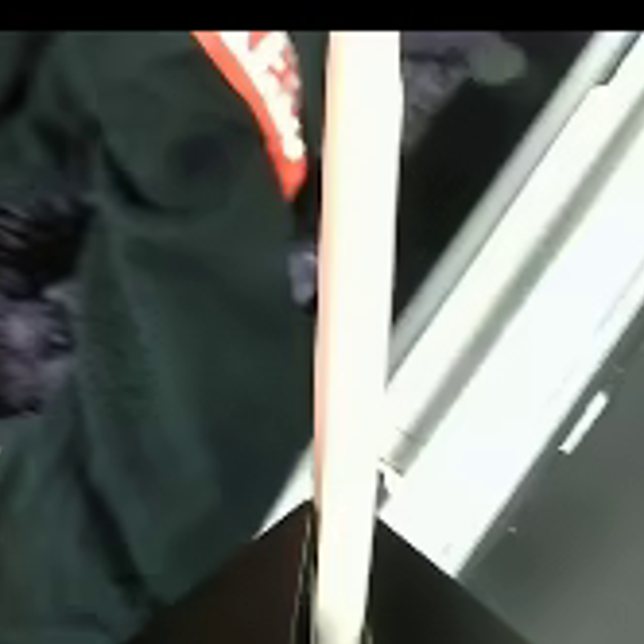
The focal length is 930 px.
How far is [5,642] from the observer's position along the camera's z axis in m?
0.339

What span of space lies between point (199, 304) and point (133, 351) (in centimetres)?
3.0

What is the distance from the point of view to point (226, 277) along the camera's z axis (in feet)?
1.153

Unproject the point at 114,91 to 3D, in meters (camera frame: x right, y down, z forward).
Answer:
(-0.076, -0.085, 0.347)

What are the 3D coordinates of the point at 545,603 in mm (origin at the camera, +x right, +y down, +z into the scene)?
(79, 99, 325)

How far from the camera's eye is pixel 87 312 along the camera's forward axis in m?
0.353

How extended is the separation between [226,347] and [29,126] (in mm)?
121

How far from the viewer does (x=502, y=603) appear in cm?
32.5

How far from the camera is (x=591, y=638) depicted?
0.322 m

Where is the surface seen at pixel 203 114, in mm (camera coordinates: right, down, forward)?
(-43, -76, 346)

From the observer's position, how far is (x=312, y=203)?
1.186ft

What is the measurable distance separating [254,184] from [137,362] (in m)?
0.080

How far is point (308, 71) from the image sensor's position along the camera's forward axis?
355 millimetres

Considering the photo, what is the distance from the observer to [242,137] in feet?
1.150

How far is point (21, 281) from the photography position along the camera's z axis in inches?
14.55

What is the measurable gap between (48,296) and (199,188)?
76 mm

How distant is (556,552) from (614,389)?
0.203 feet

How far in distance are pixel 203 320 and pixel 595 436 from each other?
5.87 inches
